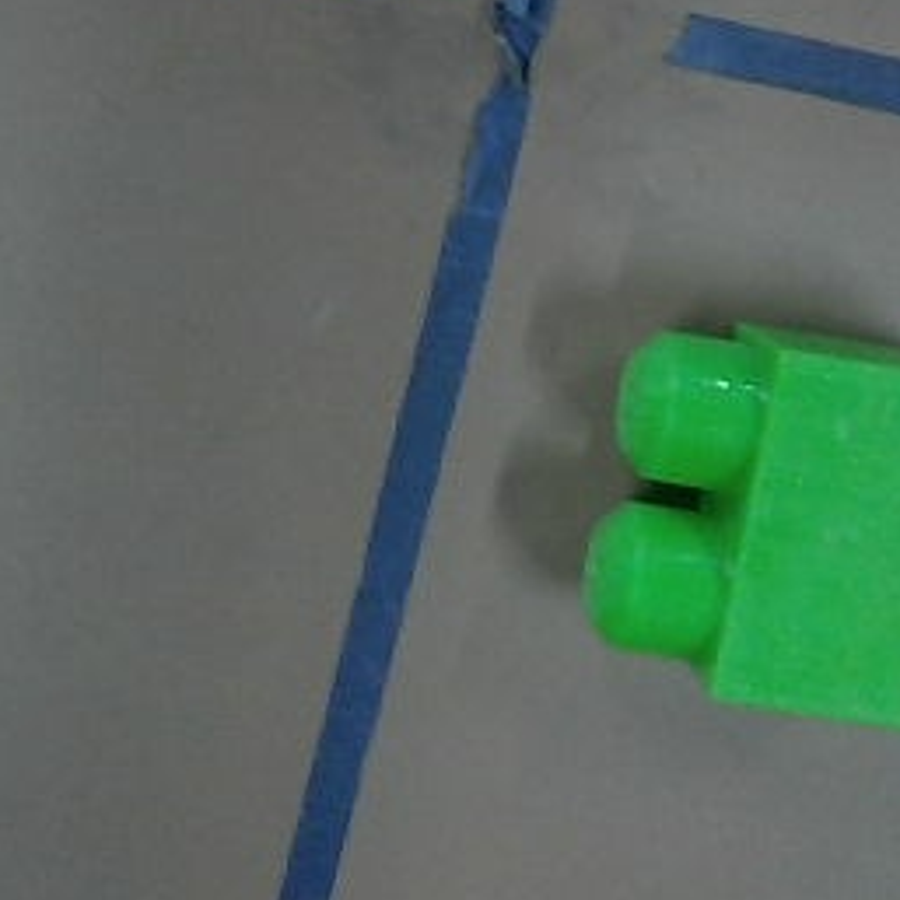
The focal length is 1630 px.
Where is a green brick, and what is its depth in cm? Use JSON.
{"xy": [831, 453], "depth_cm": 27.6}
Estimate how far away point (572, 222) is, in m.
0.30
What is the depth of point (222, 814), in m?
0.32
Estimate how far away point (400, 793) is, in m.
0.32
